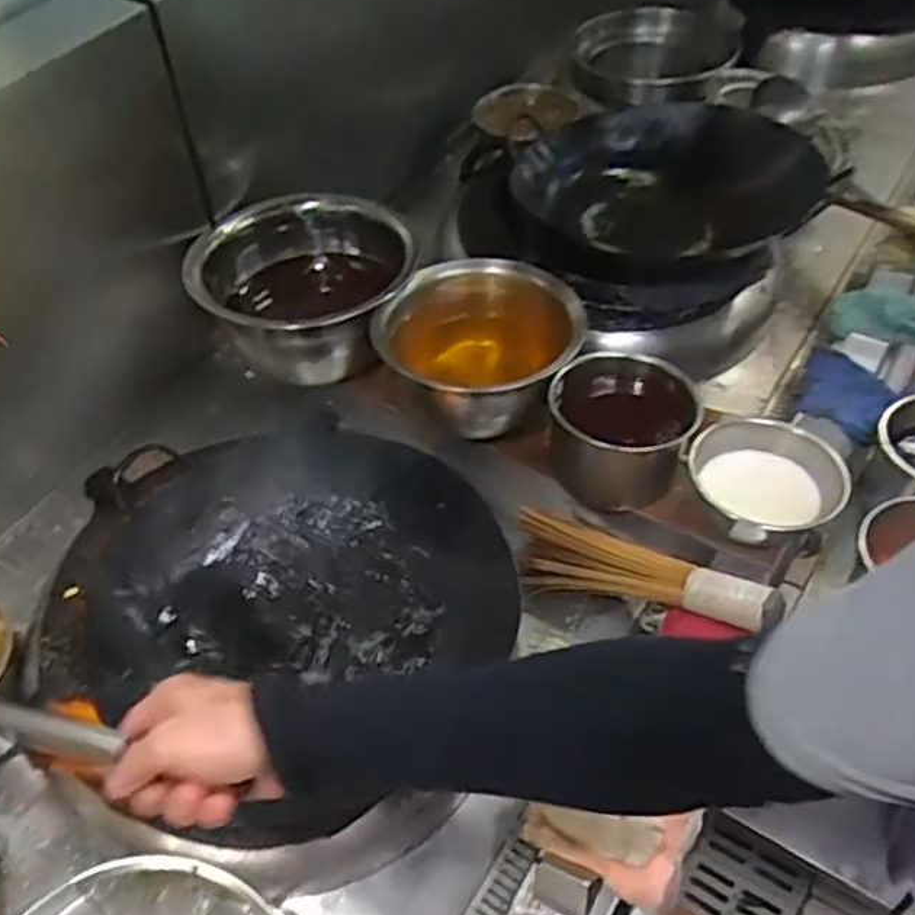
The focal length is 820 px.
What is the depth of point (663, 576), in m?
0.877
